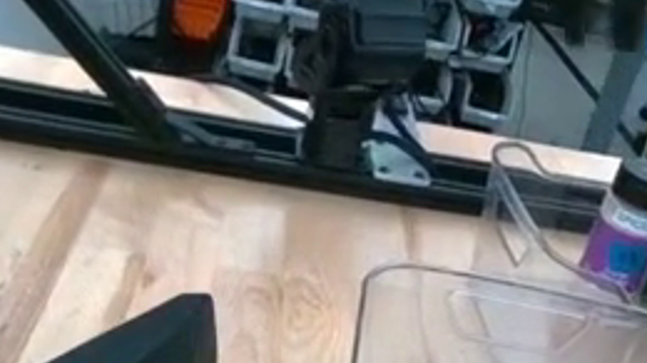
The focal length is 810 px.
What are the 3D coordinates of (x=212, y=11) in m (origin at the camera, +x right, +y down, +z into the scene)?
(-0.345, -0.543, 2.584)

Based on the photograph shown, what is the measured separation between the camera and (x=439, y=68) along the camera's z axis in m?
2.273

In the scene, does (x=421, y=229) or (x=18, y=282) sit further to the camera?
(x=421, y=229)

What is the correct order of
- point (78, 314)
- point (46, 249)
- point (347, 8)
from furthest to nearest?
1. point (347, 8)
2. point (46, 249)
3. point (78, 314)

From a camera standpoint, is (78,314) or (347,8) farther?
(347,8)

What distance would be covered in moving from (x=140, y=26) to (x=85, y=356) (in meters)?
2.803

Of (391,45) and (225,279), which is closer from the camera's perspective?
(225,279)

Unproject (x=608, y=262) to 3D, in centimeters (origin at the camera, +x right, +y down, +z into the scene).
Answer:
(20.8, 5.9, 56.4)

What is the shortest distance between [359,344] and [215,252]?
0.422 ft

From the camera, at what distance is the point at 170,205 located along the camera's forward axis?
61.6 cm

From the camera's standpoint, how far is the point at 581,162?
826mm

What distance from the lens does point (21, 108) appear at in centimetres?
68.7

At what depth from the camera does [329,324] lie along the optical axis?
52.4cm

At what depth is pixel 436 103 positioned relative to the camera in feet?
7.504

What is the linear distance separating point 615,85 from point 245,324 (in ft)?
8.274

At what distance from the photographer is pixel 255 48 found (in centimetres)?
236.1

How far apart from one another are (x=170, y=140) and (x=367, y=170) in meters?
0.164

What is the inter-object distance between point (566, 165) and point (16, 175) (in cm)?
51.8

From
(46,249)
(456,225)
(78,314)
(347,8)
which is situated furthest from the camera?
(456,225)

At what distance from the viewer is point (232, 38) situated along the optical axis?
2.314 metres

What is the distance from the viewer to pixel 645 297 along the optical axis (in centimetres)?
59.5

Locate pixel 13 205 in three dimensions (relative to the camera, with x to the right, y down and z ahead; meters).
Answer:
(-0.215, 0.017, 0.577)

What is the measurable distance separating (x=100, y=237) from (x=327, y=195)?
0.632 feet
